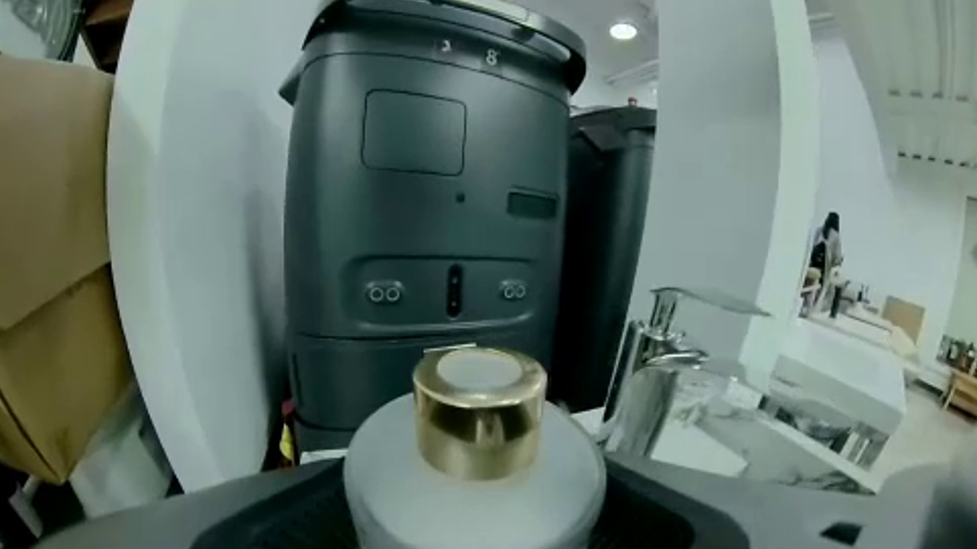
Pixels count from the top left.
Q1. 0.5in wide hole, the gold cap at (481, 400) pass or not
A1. no

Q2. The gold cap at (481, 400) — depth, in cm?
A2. approximately 5.8cm

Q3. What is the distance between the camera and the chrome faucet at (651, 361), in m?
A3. approximately 0.172m

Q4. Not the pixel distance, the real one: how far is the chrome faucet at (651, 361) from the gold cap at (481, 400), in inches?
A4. approximately 6.2in

